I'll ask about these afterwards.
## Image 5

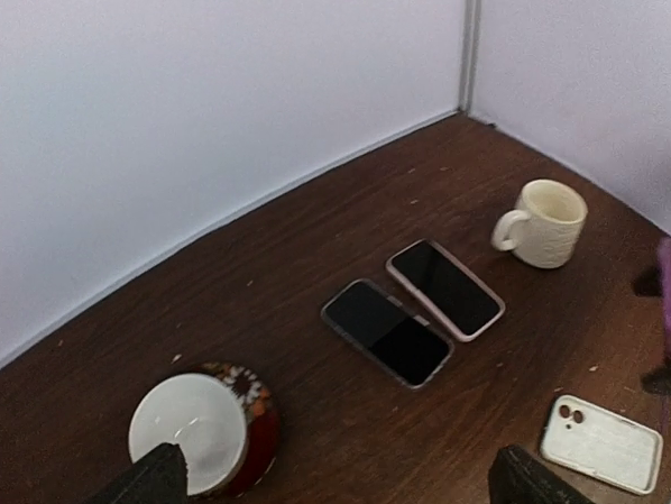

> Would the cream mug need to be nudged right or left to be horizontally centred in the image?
left
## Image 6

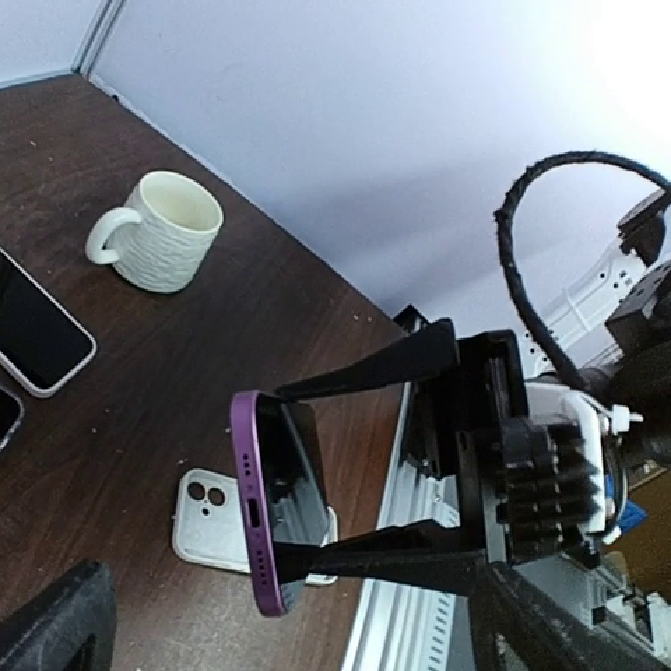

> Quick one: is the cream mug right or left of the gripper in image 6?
left
